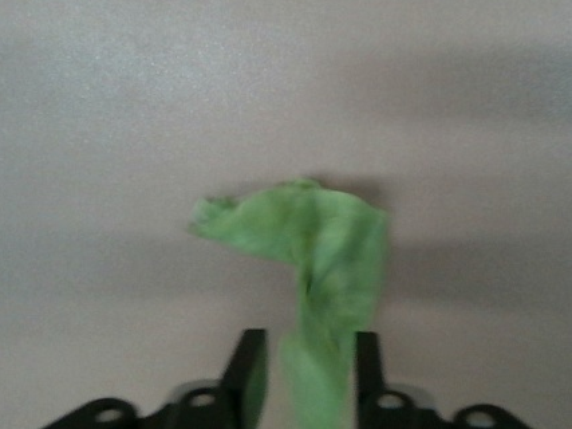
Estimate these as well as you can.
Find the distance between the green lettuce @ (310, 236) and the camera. The depth is 21.2 centimetres.
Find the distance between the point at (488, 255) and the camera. The depth is 23.1 centimetres.
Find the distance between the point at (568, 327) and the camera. The depth is 23.5 centimetres.
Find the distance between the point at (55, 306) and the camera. The depth is 26.7 centimetres.
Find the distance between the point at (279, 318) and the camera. The depth is 25.3 centimetres.
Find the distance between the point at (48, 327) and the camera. The depth is 27.1 centimetres.
